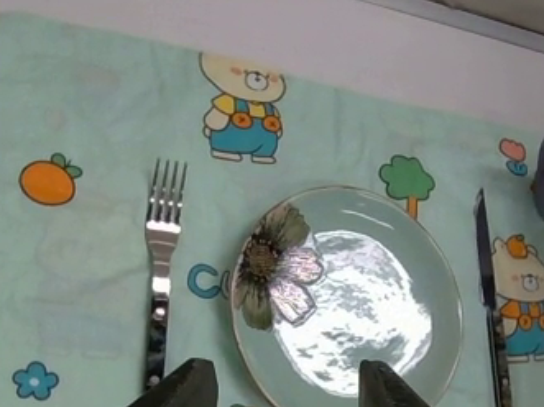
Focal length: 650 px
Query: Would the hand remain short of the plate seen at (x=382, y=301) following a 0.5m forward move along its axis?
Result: no
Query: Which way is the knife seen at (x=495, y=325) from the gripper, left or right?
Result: Looks like right.
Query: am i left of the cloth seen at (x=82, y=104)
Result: no
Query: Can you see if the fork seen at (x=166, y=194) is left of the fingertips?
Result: yes
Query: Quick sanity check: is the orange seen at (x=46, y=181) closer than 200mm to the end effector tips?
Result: no
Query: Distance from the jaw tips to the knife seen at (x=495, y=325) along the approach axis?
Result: Still 255mm.
